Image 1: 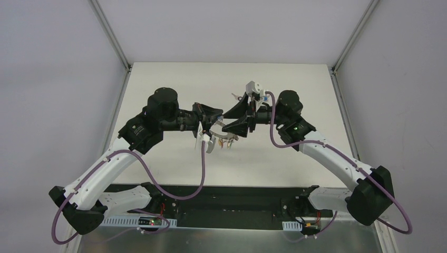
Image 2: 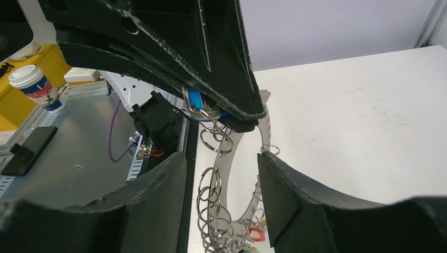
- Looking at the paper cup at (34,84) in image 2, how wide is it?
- 85mm
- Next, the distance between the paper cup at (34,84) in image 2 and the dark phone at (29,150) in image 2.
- 202mm
